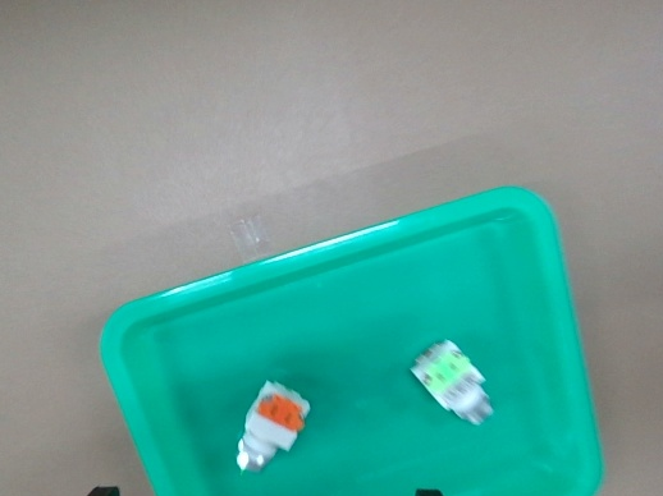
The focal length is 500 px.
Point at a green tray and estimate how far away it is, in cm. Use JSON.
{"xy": [332, 318], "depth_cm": 37.6}
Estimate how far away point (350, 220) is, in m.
0.365
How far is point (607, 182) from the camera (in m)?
0.372
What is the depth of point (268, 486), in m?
0.397
